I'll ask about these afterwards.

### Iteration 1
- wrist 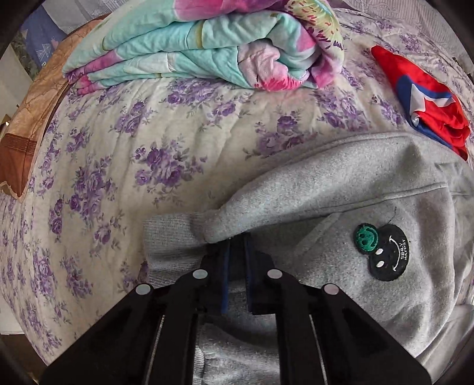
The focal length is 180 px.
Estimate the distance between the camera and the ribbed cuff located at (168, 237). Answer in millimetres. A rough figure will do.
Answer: 109 millimetres
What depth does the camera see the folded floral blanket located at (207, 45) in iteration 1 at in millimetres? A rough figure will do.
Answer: 132 millimetres
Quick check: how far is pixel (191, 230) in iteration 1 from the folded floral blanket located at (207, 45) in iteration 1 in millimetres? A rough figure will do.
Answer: 169 millimetres

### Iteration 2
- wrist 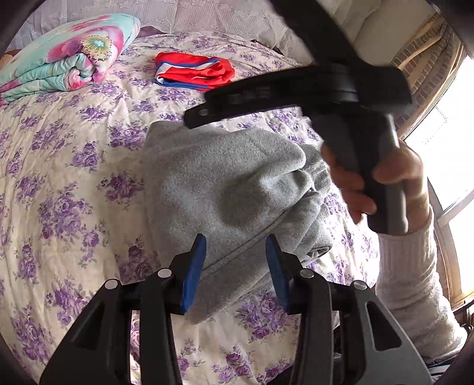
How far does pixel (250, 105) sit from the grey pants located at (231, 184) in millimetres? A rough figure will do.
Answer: 104 millimetres
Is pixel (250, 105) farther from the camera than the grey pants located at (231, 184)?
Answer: no
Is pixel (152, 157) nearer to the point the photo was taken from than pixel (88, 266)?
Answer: no
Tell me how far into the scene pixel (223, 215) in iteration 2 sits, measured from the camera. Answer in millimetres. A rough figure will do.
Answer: 177 millimetres
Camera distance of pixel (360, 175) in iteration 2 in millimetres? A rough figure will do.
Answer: 108 millimetres
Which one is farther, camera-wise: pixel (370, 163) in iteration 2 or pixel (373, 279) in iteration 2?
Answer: pixel (373, 279) in iteration 2
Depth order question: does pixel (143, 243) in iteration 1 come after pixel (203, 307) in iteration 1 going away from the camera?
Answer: yes
